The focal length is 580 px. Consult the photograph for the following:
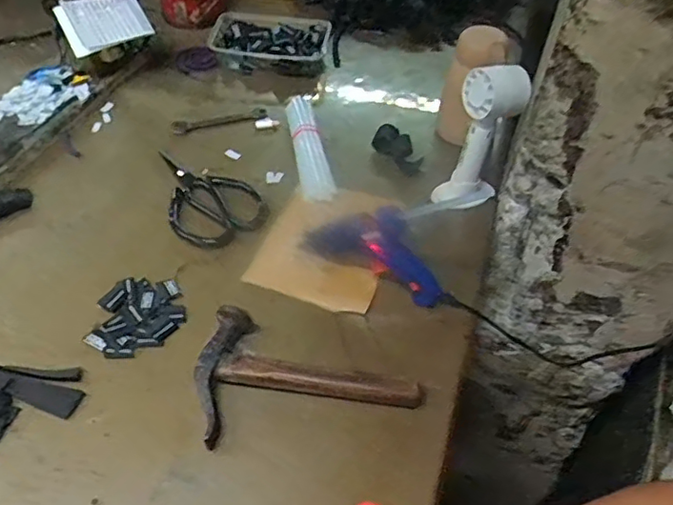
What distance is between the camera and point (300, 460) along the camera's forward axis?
18.78 inches

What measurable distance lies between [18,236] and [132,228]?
117mm

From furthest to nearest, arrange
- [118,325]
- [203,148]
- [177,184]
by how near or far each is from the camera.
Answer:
[203,148]
[177,184]
[118,325]

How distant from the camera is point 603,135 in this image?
1.621ft

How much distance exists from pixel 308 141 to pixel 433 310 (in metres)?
0.275

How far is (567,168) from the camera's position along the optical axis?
529mm

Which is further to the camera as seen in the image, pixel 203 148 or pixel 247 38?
pixel 247 38

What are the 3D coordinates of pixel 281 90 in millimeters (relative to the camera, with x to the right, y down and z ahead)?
(-81, -239, 856)

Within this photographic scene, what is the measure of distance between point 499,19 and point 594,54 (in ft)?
2.590

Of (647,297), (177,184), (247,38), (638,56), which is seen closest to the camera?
(638,56)

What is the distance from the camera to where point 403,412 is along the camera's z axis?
0.494 meters

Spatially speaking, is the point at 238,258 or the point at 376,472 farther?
the point at 238,258

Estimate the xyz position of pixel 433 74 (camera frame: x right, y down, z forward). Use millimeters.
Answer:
(147, -269, 876)

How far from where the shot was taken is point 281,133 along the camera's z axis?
74.2cm

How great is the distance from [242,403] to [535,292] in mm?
351

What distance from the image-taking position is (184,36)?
36.85 inches

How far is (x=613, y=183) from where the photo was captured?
0.519m

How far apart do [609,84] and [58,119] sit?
63.0 centimetres

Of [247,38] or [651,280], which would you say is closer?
[651,280]

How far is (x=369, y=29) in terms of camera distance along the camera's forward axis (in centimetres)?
102.2

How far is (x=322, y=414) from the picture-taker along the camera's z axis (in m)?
0.504

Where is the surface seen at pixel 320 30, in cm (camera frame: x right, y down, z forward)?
(-2.4, -34.3, 89.5)

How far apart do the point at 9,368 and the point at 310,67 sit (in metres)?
0.569
